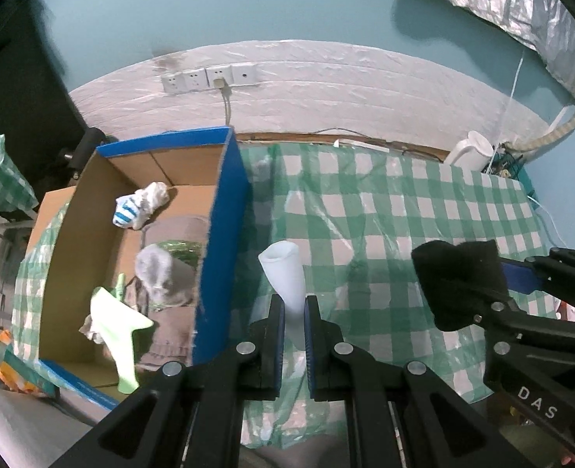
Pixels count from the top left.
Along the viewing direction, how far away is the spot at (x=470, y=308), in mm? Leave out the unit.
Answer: 90
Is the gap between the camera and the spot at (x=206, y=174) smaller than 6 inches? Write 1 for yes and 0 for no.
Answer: 0
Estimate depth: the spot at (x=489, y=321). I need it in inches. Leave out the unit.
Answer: 2.9
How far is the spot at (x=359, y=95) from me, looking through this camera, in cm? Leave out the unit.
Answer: 67.7
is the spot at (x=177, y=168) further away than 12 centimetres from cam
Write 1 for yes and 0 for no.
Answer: 1
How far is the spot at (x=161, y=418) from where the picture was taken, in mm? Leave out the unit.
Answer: 42
